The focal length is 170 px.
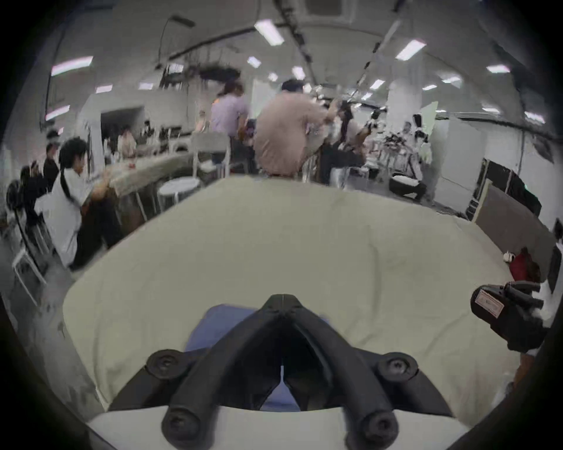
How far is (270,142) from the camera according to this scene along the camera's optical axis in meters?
1.156

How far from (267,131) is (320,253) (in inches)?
41.61

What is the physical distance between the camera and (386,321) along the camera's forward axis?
10.07 inches

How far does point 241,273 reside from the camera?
1.201 ft

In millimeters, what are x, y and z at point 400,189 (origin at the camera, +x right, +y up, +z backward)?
(2066, 625, -2397)

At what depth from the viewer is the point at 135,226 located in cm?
113.7

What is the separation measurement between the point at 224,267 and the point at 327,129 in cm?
176.4

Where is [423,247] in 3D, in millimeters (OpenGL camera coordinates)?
(514, -81, -462)

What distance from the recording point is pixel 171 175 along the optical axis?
1.472m

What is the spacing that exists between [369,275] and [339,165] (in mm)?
1781

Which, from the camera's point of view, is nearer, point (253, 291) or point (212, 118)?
point (253, 291)

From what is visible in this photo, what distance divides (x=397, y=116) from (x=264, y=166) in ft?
17.886

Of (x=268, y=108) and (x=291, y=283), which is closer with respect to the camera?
(x=291, y=283)

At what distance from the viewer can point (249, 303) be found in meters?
0.298

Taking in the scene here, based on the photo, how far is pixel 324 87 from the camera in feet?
19.052

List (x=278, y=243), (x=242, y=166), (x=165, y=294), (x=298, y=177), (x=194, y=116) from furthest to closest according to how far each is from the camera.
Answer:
(x=194, y=116)
(x=242, y=166)
(x=298, y=177)
(x=278, y=243)
(x=165, y=294)

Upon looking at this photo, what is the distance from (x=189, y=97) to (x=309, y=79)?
17.471ft

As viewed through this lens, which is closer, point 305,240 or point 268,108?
point 305,240

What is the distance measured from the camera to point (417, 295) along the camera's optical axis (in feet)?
0.978

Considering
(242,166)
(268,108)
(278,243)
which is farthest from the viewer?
(242,166)

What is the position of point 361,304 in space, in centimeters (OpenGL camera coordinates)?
(16.6, -16.5, -29.6)

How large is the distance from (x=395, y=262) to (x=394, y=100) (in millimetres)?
6128

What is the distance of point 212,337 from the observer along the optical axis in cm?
19.5
